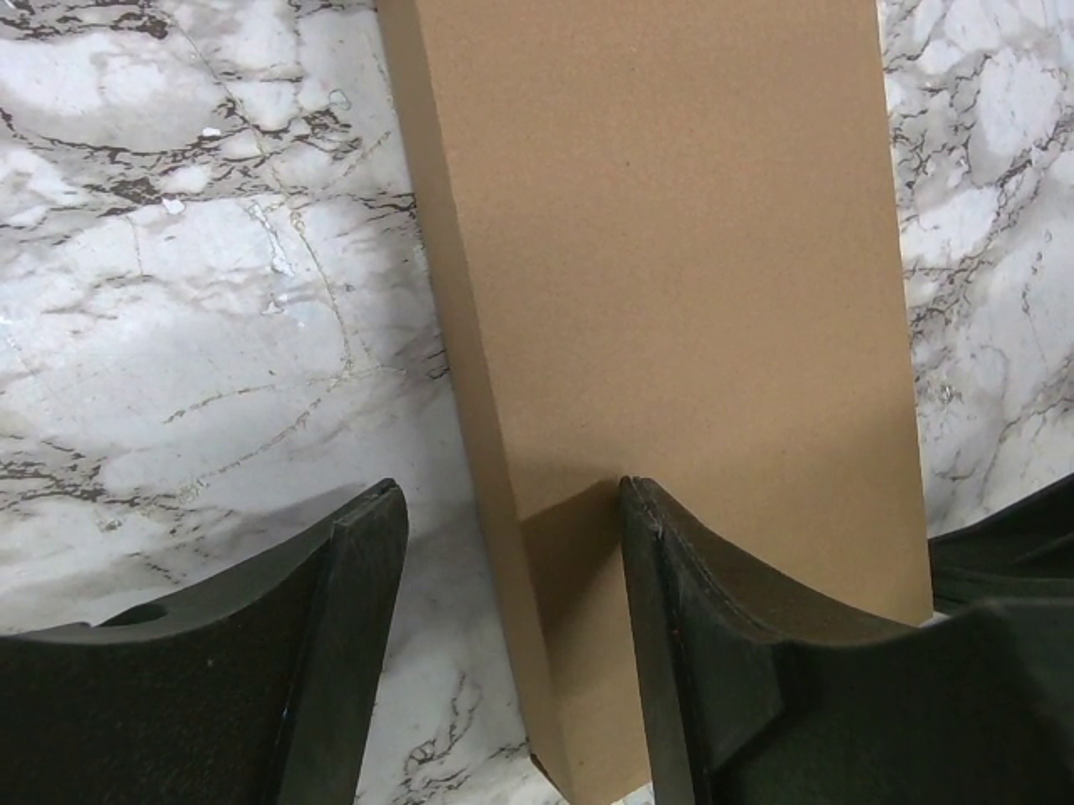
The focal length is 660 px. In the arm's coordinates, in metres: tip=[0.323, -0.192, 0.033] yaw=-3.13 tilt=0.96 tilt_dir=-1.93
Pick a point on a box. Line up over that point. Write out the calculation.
Box: pixel (655, 180)
Going straight down, the gripper lands at: (511, 492)
Gap right in the image ≈ 0.031 m
Gap up in the image ≈ 0.071 m
Image right, in the arm's axes = (cos(yaw), sin(yaw)) = (cos(-3.13), sin(-3.13)) = (-1.000, -0.012)
Image up, in the arm's axes = (-sin(yaw), cos(yaw)) = (0.012, -1.000)
Move = gap right × image right + gap up × image up = 0.031 × (-1.000, -0.012) + 0.071 × (0.012, -1.000) = (-0.030, -0.071) m
New position = tip + move = (0.323, -0.192) + (-0.030, -0.071) = (0.293, -0.263) m
Length of the move = √((-0.030)² + (-0.071)²) = 0.077 m
Lined up already (within 0.02 m)? 0.077 ≥ 0.02, so no
